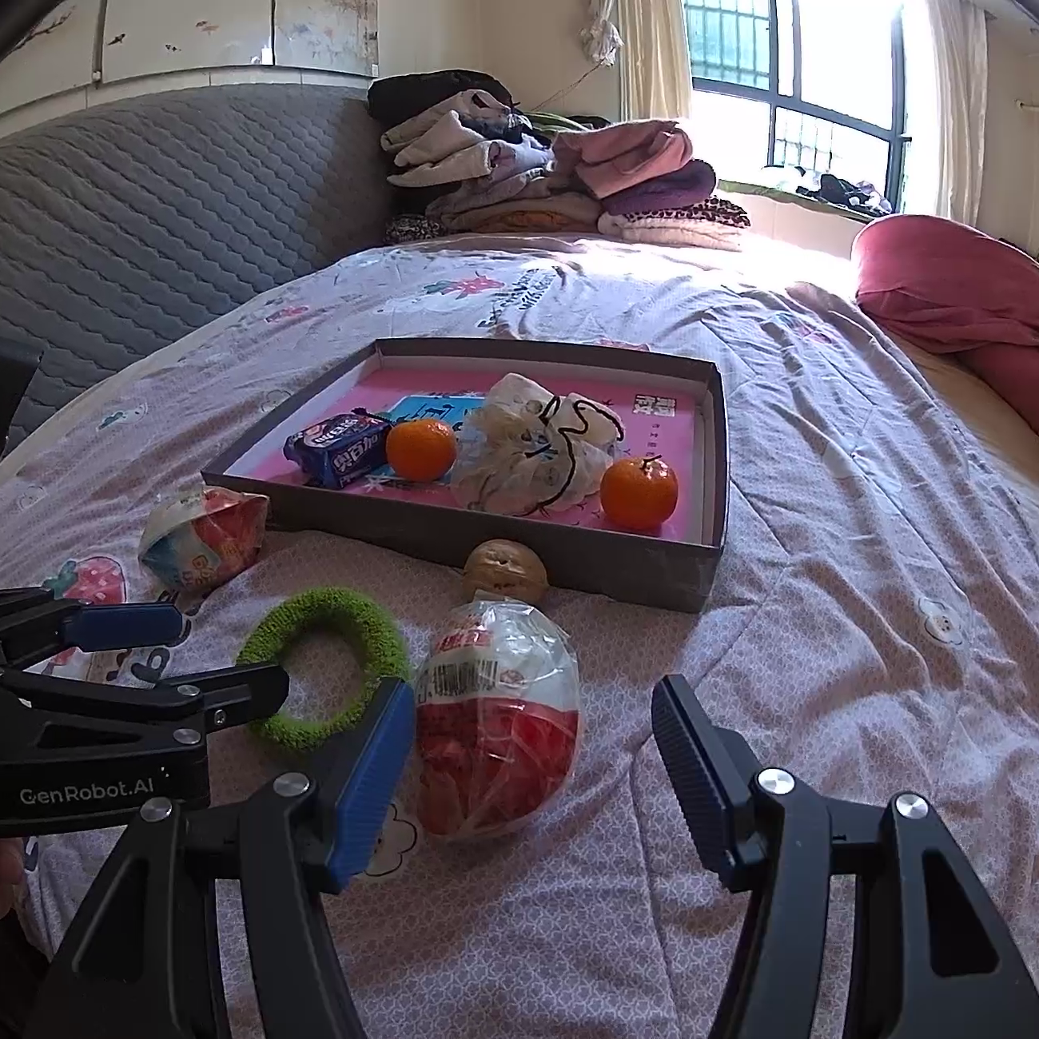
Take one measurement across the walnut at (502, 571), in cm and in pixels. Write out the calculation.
Physical size ≈ 3.5 cm
Endpoints: (460, 570), (547, 573)
Apparent size = √((547 - 460)² + (573 - 570)²) = 87 px
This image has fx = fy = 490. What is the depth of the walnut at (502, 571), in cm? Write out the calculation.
Depth = focal length × physical size / apparent size = 490 × 3.5 / 87 = 19.7 cm
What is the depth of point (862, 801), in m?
0.13
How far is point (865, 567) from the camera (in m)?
0.21
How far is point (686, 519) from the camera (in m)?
0.24
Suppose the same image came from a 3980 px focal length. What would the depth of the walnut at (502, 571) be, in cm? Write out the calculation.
Depth = focal length × physical size / apparent size = 3980 × 3.5 / 87 = 160.1 cm
